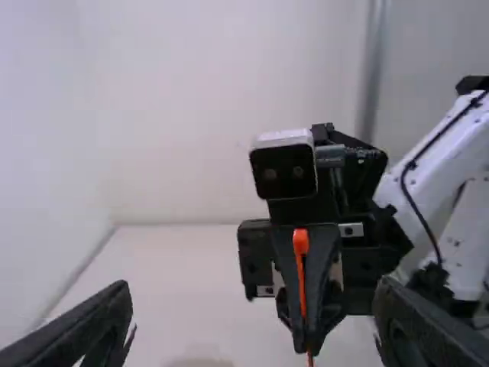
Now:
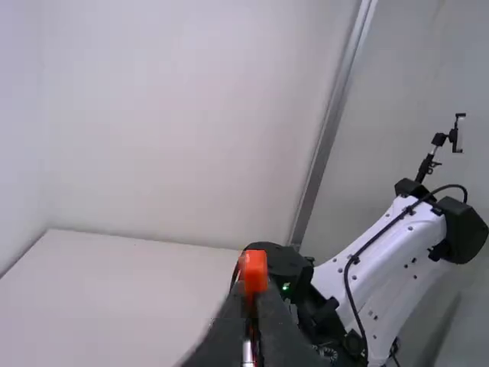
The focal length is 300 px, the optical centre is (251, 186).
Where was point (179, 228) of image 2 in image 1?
[234, 209]
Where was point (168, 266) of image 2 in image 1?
[228, 245]
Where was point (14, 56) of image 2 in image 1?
[62, 69]
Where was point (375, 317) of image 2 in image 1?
[456, 244]
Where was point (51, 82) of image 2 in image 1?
[97, 89]
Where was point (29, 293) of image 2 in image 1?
[107, 279]
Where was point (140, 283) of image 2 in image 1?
[204, 262]
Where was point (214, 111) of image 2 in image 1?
[247, 84]
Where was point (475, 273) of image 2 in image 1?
out of view
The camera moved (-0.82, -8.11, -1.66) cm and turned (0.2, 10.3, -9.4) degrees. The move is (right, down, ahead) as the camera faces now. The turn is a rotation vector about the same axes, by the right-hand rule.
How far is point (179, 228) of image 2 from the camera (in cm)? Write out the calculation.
In image 1: (234, 209)
Lens distortion: small
Without the rotation = (234, 209) rotated by (-0.2, -10.3, 9.4) degrees = (175, 203)
Disparity in y = 203 − 228 = -25 px
Pixels from centre = 203 − 186 = 17 px
Depth = (focal length × move down − pixels from centre × move ahead) ÷ disparity = (300 × (-8.11) − 17 × (-1.66)) ÷ (-25) = (-2433 − (-28.22)) ÷ (-25) = -2404.78 ÷ (-25) = 96.2 cm
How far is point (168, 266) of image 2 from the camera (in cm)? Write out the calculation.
In image 1: (228, 245)
Lens distortion: small
Without the rotation = (228, 245) rotated by (-0.2, -10.3, 9.4) degrees = (163, 239)
Disparity in y = 239 − 266 = -27 px
Pixels from centre = 239 − 186 = 53 px
Depth = (focal length × move down − pixels from centre × move ahead) ÷ disparity = (300 × (-8.11) − 53 × (-1.66)) ÷ (-27) = (-2433 − (-87.98)) ÷ (-27) = -2345.02 ÷ (-27) = 86.9 cm
